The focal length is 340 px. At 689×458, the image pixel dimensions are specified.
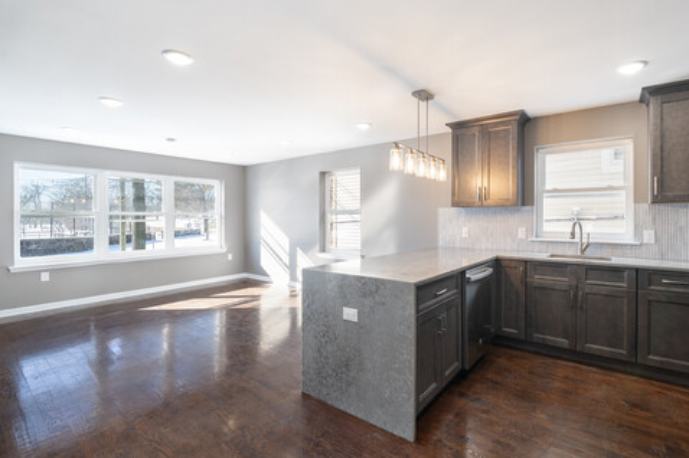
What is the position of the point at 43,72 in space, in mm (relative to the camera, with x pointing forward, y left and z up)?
(2902, 2263, 1212)

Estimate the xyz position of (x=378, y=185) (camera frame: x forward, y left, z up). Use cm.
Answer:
(514, -56, 68)

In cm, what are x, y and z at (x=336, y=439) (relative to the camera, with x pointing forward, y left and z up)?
(211, 2, -126)

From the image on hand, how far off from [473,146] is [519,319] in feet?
6.22

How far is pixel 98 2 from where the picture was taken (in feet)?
6.29

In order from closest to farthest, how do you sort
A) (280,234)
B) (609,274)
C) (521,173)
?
1. (609,274)
2. (521,173)
3. (280,234)

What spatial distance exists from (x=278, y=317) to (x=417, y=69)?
350 cm

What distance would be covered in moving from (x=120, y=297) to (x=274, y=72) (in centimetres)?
500

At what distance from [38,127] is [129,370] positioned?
3402mm

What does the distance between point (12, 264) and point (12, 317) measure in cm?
69

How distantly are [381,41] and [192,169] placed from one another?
559cm

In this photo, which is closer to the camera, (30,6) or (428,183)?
(30,6)

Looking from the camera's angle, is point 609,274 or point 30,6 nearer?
point 30,6

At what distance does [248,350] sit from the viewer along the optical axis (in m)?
3.59

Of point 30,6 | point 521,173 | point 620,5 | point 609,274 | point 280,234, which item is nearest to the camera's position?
point 620,5

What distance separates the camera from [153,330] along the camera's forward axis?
14.3 ft

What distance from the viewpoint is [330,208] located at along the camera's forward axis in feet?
19.9

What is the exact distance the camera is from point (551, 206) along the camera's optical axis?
3464 millimetres

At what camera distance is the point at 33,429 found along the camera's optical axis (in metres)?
2.46

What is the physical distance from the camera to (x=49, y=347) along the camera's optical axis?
391cm

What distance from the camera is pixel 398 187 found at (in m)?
4.87

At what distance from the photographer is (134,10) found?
1.97 meters

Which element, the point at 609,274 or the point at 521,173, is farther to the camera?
the point at 521,173
